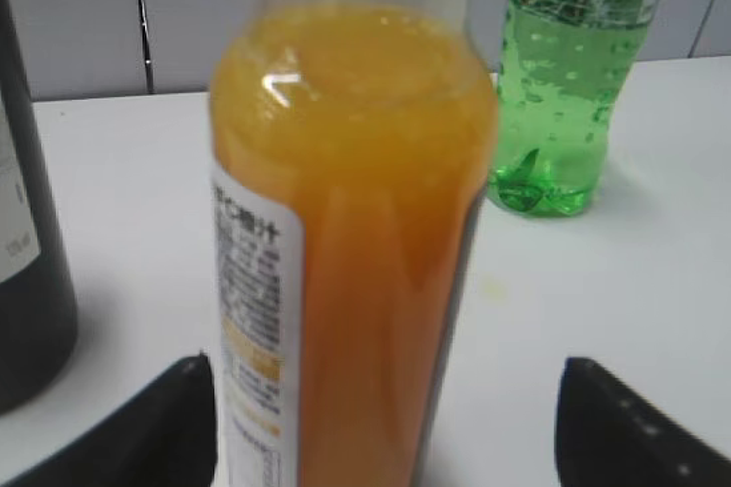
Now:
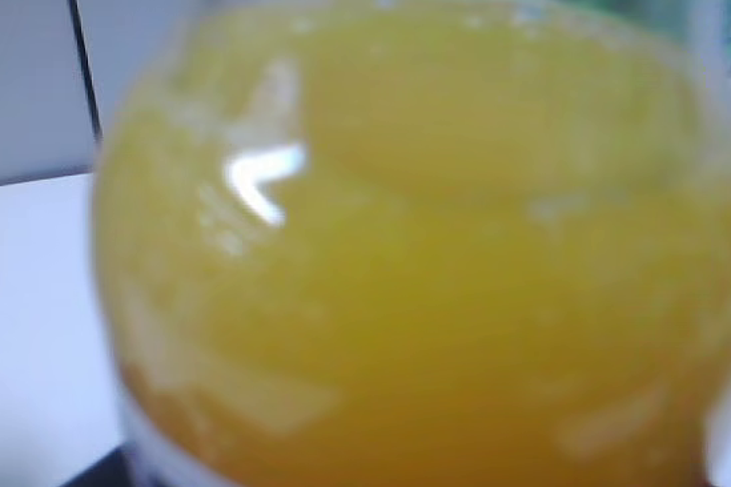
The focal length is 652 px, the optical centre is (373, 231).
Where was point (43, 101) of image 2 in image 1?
[106, 33]
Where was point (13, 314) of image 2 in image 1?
[87, 196]
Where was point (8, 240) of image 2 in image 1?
[77, 142]
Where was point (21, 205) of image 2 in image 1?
[85, 117]
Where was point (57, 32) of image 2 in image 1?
out of view
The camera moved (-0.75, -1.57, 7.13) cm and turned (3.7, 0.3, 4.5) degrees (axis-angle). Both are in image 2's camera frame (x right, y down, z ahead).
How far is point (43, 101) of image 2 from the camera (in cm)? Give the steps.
Same point in image 1: (106, 33)
Lens distortion: small
With the camera's turn undone = (106, 33) rotated by (-3.7, -0.3, -4.5) degrees = (93, 99)
Parallax in x = 93 − 43 = 50 px
Pixels from centre = 93 − 373 = -280 px
Depth = (focal length × move right − pixels from centre × move ahead) / parallax = (652 × (-0.75) − (-280) × 7.13) / 50 = (-489 − (-1996.4)) / 50 = 1507.4 / 50 = 30.1 cm
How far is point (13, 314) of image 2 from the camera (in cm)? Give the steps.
Same point in image 1: (87, 196)
Lens distortion: small
With the camera's turn undone = (87, 196) rotated by (-3.7, -0.3, -4.5) degrees = (83, 261)
Parallax in x = 83 − 13 = 70 px
Pixels from centre = 83 − 373 = -290 px
Depth = (focal length × move right − pixels from centre × move ahead) / parallax = (652 × (-0.75) − (-290) × 7.13) / 70 = (-489 − (-2067.7)) / 70 = 1578.7 / 70 = 22.6 cm
